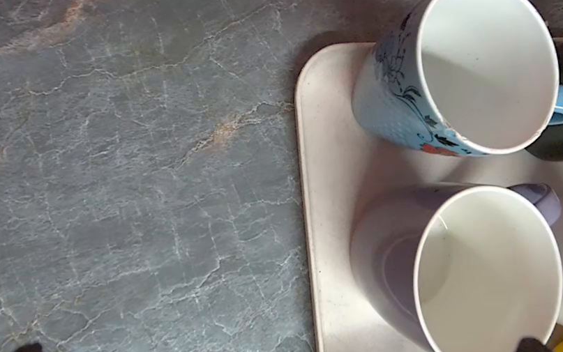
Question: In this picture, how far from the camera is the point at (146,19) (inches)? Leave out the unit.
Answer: 11.1

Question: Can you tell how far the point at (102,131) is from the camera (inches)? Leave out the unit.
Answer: 10.9

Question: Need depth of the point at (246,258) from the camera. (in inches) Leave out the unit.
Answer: 11.8

